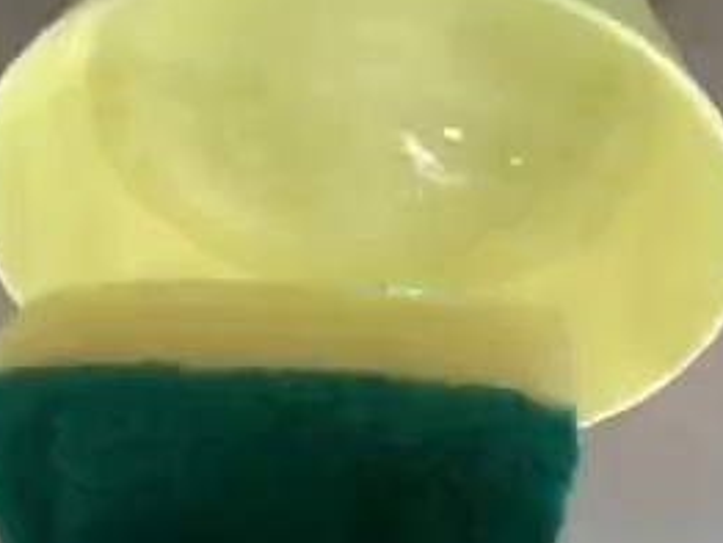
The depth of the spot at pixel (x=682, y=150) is 15.9 cm.
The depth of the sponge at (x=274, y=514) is 11.3 cm.
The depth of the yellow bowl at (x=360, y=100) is 18.9 cm.
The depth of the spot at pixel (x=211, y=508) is 11.3 cm.
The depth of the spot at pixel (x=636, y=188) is 18.2 cm.
